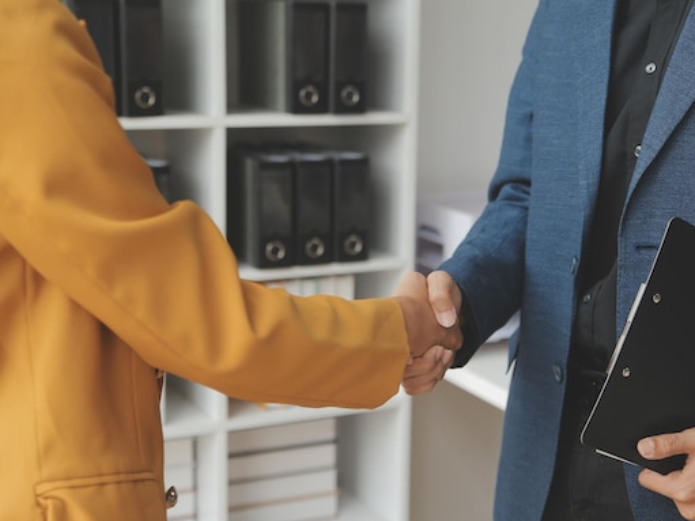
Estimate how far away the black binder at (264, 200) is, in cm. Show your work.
Edges: (261, 150), (260, 267)
Physical span ≈ 27.9 cm
Span in the image = √((261 - 260)² + (267 - 150)²) = 117 px
Focal length ≈ 1180 px
Distance = focal length × physical span / span in the image = 1180 × 27.9 / 117 = 281.4 cm
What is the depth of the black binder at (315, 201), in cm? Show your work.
Edges: (313, 151), (313, 264)
Physical span ≈ 27.2 cm
Span in the image = 264 - 151 = 113 px
Distance = focal length × physical span / span in the image = 1180 × 27.2 / 113 = 284.0 cm
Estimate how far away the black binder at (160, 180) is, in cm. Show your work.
Edges: (151, 158), (171, 202)
Physical span ≈ 10.8 cm
Span in the image = √((171 - 151)² + (202 - 158)²) = 48 px
Distance = focal length × physical span / span in the image = 1180 × 10.8 / 48 = 265.5 cm
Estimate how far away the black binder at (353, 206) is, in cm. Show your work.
Edges: (351, 151), (351, 261)
Physical span ≈ 26.9 cm
Span in the image = 261 - 151 = 110 px
Distance = focal length × physical span / span in the image = 1180 × 26.9 / 110 = 288.6 cm
